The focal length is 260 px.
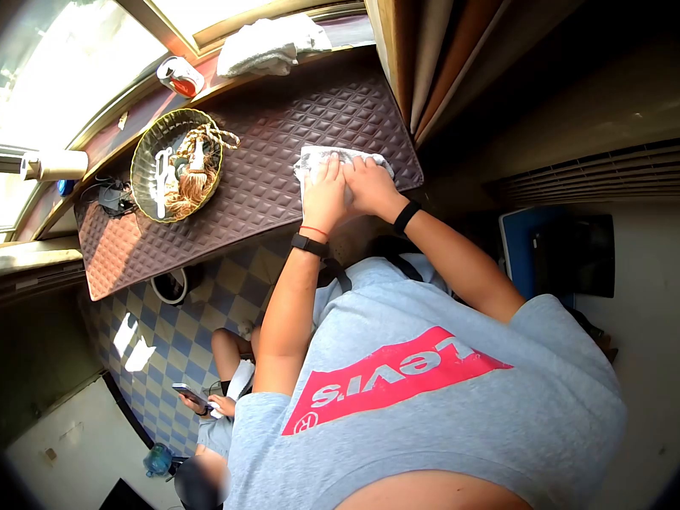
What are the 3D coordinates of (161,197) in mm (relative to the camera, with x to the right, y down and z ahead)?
(-411, -129, 484)

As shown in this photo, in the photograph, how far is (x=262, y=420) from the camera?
10.57 inches

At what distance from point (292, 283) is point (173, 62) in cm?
49.8

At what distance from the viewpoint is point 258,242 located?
143.1 centimetres

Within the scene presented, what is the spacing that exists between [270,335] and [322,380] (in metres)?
0.14

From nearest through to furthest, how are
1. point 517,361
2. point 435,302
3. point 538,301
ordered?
point 517,361
point 538,301
point 435,302

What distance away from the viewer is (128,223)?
56.1 cm

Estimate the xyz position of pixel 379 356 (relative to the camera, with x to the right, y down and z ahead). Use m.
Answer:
(0.047, 0.123, 0.295)

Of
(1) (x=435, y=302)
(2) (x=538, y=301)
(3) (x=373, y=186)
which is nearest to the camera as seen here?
(2) (x=538, y=301)

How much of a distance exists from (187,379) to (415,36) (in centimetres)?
229.2

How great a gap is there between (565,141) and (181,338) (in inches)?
88.94

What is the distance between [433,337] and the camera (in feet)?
0.90

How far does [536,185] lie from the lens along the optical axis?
0.56 meters

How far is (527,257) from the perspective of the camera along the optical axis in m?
0.81

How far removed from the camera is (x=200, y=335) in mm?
1578

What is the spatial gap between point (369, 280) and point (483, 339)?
0.869ft

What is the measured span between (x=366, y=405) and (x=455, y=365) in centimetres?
9.5

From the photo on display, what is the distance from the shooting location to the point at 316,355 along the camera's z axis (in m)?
0.36

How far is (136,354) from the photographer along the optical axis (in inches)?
64.08

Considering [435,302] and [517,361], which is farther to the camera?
[435,302]

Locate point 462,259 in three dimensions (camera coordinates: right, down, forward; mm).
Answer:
(194, 8, 382)

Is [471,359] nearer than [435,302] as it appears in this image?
Yes
